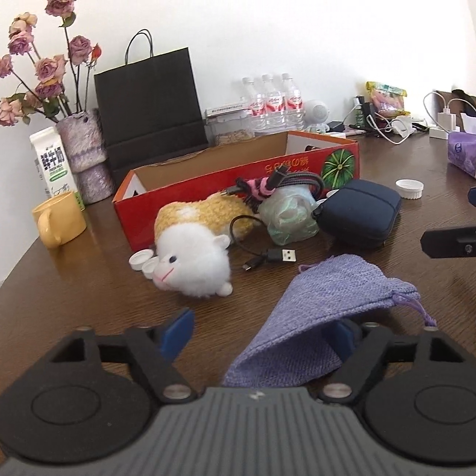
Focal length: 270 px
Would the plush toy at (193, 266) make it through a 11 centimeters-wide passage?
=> yes
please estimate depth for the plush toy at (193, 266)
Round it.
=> 20 centimeters
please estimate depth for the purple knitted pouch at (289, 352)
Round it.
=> 14 centimeters
